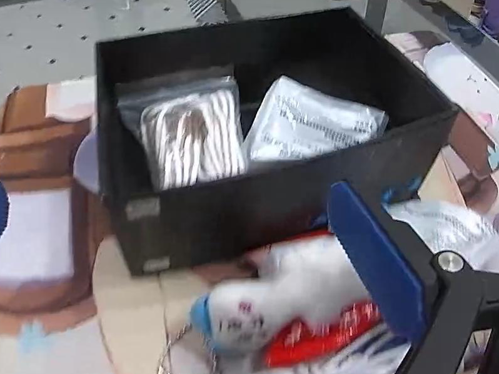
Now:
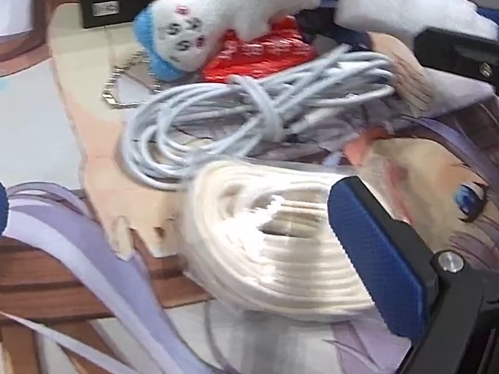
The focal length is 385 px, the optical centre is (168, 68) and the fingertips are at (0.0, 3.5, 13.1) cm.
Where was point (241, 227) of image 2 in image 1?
out of view
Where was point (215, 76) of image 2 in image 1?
[279, 358]
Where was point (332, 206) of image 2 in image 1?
out of view
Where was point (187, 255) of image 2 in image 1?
out of view
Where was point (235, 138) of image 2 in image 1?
out of view
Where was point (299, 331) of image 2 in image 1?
out of view
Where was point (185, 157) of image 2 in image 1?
out of view
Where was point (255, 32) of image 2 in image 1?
[325, 321]
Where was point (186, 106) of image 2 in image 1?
out of view
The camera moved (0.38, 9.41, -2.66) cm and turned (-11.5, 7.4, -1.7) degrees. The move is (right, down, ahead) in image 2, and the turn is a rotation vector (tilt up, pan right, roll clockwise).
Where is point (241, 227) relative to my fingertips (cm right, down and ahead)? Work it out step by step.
Match in image 1: out of view, so can't triangulate
Depth by eye ≈ 12.0 cm
Right of the camera ≈ 2.4 cm
Down from the camera ≈ 5.4 cm
From the fingertips = (right, down, depth) - fingertips = (2.4, 5.4, 12.0) - (0.0, 3.5, 13.1) = (2.4, 1.9, -1.1) cm
If I closed now, would that point be between the fingertips? maybe
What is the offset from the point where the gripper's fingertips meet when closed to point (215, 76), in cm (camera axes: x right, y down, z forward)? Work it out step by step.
Match in image 1: (279, 358)
Lens distortion: too large to triangulate
Depth by eye ≈ 17.8 cm
Right of the camera = (x - centre x) · depth / focal length = (215 - 168) · 17.8 / 385 = 2.2 cm
Down from the camera = (y - centre y) · depth / focal length = (76 - 68) · 17.8 / 385 = 0.4 cm
From the fingertips = (right, down, depth) - fingertips = (2.2, 0.4, 17.8) - (0.0, 3.5, 13.1) = (2.2, -3.1, 4.7) cm
If I closed now, would that point be between the fingertips? no
